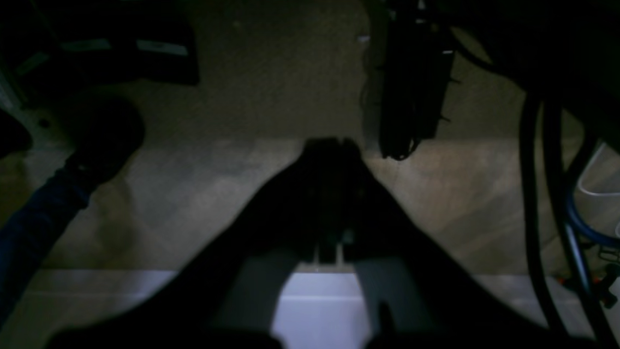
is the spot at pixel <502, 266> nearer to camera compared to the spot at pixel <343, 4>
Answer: nope
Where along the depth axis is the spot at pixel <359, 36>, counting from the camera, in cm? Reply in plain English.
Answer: Looking through the camera, the spot at pixel <359, 36> is about 52.7 centimeters away.
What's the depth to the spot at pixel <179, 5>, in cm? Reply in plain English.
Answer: Along the camera's viewing axis, the spot at pixel <179, 5> is 51.4 centimeters out.
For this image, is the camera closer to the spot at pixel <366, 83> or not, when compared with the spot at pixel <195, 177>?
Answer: yep
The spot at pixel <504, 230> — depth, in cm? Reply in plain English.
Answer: The camera is separated from the spot at pixel <504, 230> by 86.8 centimeters.
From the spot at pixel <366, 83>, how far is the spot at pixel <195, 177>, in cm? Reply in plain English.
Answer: A straight line from the spot at pixel <366, 83> to the spot at pixel <195, 177> would be 49.1 centimeters long.
